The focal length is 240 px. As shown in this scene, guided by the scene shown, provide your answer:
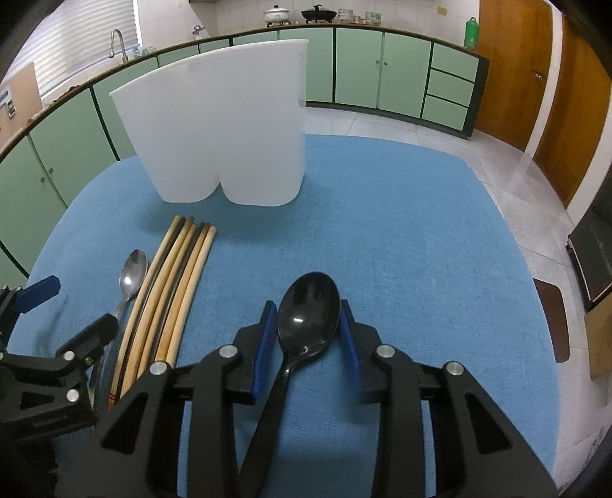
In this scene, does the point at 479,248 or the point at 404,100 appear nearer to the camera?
the point at 479,248

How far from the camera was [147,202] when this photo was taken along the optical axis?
0.678 ft

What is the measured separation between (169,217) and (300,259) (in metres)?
0.132

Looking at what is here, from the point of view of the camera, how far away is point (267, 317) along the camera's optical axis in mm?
107

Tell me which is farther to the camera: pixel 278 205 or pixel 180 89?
pixel 278 205

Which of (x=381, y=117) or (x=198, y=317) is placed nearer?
(x=198, y=317)

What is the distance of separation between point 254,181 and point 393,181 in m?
0.132

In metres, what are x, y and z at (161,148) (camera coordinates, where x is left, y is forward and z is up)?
(0.113, 0.146, 0.080)

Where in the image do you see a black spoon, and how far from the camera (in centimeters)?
(308, 314), 11.1 centimeters

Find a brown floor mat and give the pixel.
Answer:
(551,318)

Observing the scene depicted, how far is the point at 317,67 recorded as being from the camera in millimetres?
1465

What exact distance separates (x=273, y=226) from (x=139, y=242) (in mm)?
125

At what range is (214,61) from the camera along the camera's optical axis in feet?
0.295

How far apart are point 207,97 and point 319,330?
148 millimetres

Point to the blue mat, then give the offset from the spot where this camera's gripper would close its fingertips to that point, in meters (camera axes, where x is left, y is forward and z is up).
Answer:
[421, 238], offset (-0.087, 0.037, 0.046)

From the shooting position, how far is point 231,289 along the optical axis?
14.4 cm

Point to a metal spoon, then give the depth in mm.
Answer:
(132,272), 145 mm

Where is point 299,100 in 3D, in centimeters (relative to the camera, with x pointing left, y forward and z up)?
(0.5, 13.0, 9.8)

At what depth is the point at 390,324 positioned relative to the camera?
0.126m

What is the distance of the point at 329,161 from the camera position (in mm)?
230

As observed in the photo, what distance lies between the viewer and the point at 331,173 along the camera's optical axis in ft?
0.710

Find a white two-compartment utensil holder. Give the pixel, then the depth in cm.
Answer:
[218, 126], 13.1 cm
